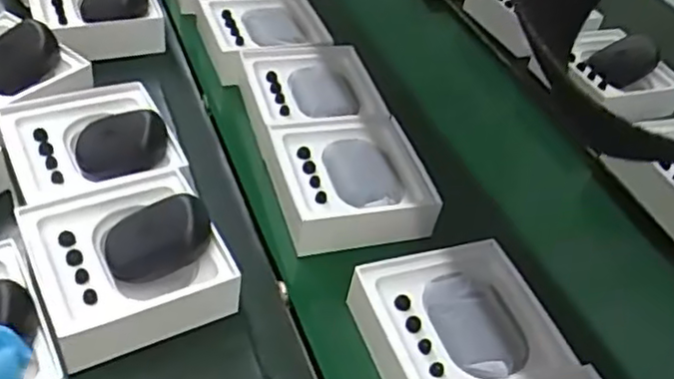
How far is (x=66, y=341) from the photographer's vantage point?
0.464 metres

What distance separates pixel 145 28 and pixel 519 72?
0.484 metres

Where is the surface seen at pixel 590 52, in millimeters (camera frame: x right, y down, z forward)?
(324, -175, 859)

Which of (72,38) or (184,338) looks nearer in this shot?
(184,338)

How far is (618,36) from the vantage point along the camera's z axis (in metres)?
0.865

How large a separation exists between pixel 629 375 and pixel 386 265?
0.876ft

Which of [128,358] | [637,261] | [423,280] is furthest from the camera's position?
[637,261]

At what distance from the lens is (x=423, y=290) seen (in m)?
0.562

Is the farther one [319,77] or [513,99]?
[513,99]

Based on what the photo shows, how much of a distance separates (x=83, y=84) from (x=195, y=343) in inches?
12.25

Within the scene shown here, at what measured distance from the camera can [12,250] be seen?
51.3 centimetres

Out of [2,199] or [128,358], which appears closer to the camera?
[128,358]

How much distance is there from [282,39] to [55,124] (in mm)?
288

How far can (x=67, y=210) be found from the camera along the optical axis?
55.6cm

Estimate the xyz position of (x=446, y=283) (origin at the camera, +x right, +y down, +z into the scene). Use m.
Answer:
(0.092, 0.079, 0.567)

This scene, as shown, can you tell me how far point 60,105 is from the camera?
2.190ft

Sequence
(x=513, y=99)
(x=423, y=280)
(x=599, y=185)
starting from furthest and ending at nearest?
(x=513, y=99)
(x=599, y=185)
(x=423, y=280)

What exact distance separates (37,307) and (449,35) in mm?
731

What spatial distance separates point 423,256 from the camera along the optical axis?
57.4cm

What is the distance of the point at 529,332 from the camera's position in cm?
53.6

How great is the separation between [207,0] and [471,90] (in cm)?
40.2

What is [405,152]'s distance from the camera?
26.79 inches

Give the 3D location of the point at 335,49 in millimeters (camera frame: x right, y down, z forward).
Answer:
(-2, -165, 796)
